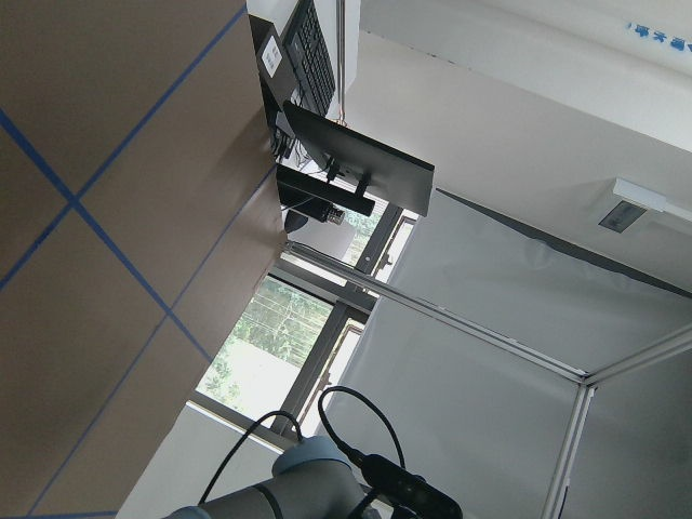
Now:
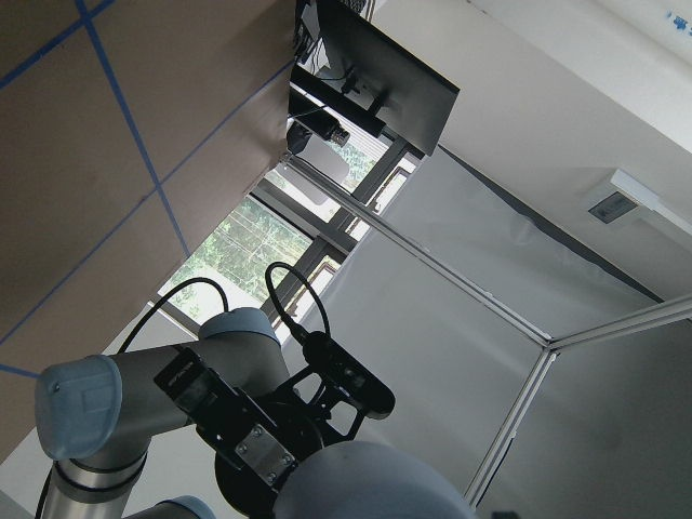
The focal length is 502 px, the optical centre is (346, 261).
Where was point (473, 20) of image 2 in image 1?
[442, 70]
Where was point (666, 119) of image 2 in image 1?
[652, 124]
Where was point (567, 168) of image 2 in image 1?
[566, 187]
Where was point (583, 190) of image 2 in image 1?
[588, 205]
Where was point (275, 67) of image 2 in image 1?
[260, 175]
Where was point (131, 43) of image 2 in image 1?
[119, 205]
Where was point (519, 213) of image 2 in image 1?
[530, 238]
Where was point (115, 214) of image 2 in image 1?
[132, 349]
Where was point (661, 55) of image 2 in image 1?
[632, 65]
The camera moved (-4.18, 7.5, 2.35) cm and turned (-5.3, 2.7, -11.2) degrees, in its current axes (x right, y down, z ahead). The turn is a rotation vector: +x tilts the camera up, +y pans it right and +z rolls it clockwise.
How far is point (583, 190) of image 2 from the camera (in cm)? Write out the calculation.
In image 1: (588, 205)
Lens distortion: small
With the camera's turn undone = (588, 205) rotated by (5.3, -2.7, 11.2) degrees = (572, 205)
Disparity in y = 205 − 190 = 15 px
Pixels from centre = 205 − 261 = -56 px
Depth = (focal length × move down − pixels from centre × move ahead) / disparity = (502 × 7.5 − (-56) × 2.35) / 15 = (3765 − (-131.6)) / 15 = 3896.6 / 15 = 259.8 cm
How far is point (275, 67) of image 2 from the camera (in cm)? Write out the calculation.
In image 1: (260, 175)
Lens distortion: small
With the camera's turn undone = (260, 175) rotated by (5.3, -2.7, 11.2) degrees = (257, 108)
Disparity in y = 108 − 67 = 41 px
Pixels from centre = 108 − 261 = -153 px
Depth = (focal length × move down − pixels from centre × move ahead) / disparity = (502 × 7.5 − (-153) × 2.35) / 41 = (3765 − (-359.55)) / 41 = 4124.55 / 41 = 100.6 cm
